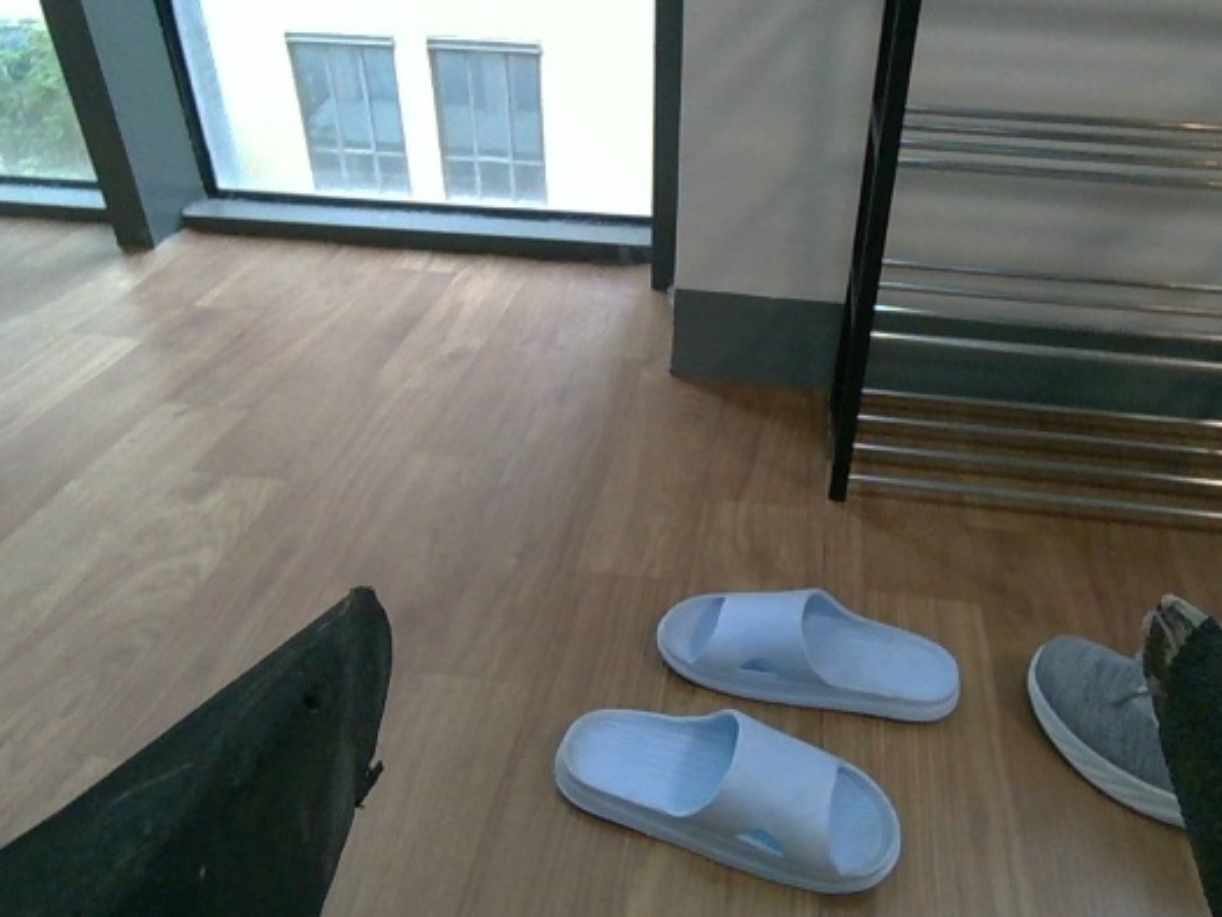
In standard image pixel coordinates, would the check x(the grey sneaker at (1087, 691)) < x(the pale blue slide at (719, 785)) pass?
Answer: No
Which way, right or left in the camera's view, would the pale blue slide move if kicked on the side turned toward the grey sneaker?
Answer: Left
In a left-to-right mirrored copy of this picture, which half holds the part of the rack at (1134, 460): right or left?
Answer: Left
